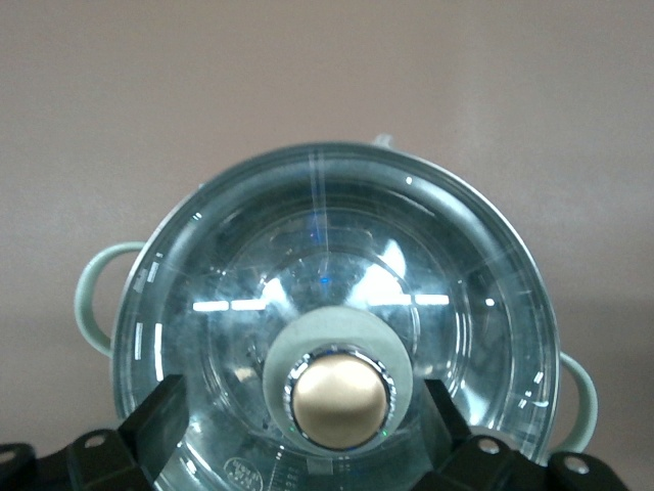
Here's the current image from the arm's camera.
Input: Given point (101,191) and the pot at (338,338), return the one farther from the camera.
Output: point (101,191)
Input: Along the viewing direction, how far away is point (219,296)? (Unit: cm) A rough figure will do. Number only.
Output: 21
Input: whether point (564,268) is farther from the viewer than point (264,472)
Output: Yes
Input: I need to know if point (448,440) is closer than 5 centimetres to the camera.
Output: No
Input: How far into the scene is point (99,296), counting from the camera? (Unit: cm) A rough figure will do. Number only.
Output: 35
